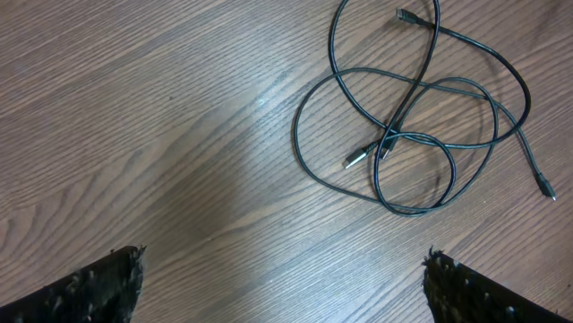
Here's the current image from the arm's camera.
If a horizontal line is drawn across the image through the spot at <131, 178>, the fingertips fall below it.
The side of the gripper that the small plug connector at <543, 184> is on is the right.
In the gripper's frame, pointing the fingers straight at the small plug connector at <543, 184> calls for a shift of 32.9 centimeters to the right and 11.6 centimeters down.
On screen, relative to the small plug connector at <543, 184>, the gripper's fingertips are lower.
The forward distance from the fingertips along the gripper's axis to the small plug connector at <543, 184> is 25.0 centimeters.
